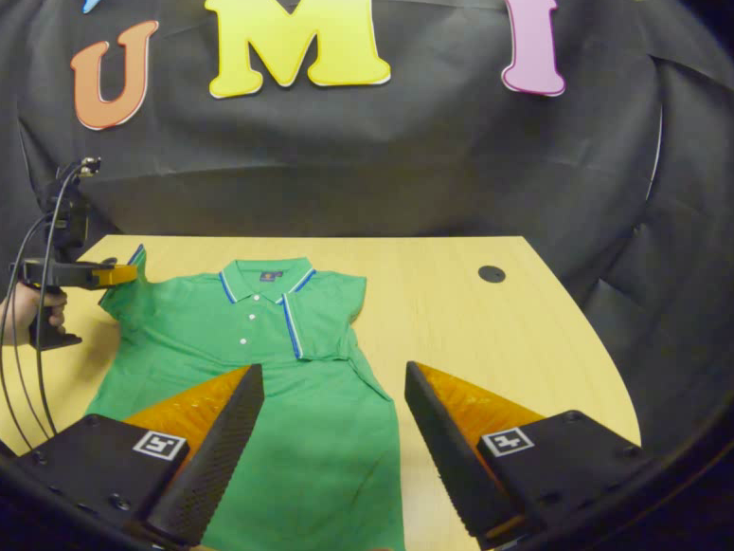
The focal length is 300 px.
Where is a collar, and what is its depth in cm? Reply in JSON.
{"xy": [241, 274], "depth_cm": 55.6}
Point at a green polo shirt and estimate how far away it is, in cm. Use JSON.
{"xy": [203, 328], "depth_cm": 42.0}
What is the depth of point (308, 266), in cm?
57.6
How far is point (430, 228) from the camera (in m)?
0.650
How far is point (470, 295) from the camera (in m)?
0.475
